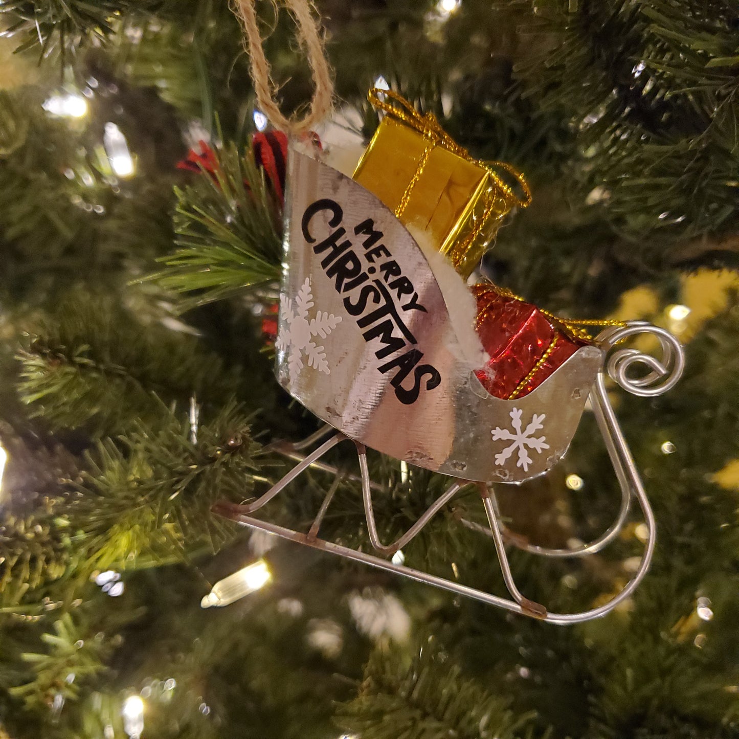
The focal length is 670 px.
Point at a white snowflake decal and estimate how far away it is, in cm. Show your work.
Pixel: (305, 332)
Endpoints: (296, 380), (305, 278)
Span in pixels = √((305 - 296)² + (380 - 278)²) = 102 px
Actual span ≈ 2.6 cm
Depth = focal length × actual span / span in pixels = 670 × 2.6 / 102 = 17.1 cm
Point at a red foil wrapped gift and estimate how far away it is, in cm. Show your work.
Pixel: (518, 343)
Endpoints: (481, 285), (541, 382)
Span in pixels = √((541 - 481)² + (382 - 285)²) = 114 px
Actual span ≈ 2.9 cm
Depth = focal length × actual span / span in pixels = 670 × 2.9 / 114 = 17.0 cm
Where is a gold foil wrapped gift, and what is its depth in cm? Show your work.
Pixel: (435, 182)
Endpoints: (368, 98), (493, 237)
Span in pixels = √((493 - 368)² + (237 - 98)²) = 187 px
Actual span ≈ 4.7 cm
Depth = focal length × actual span / span in pixels = 670 × 4.7 / 187 = 16.8 cm
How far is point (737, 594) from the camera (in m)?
0.212
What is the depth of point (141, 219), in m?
0.219
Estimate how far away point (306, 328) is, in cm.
16.9
